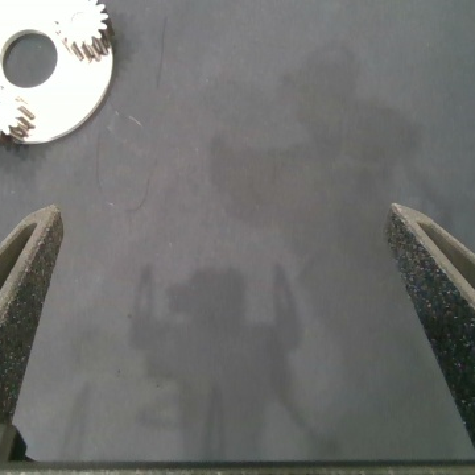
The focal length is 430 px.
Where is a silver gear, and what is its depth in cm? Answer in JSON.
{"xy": [7, 120], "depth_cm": 32.4}
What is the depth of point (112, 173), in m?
0.347
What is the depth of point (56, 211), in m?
0.122
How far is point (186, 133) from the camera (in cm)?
34.5
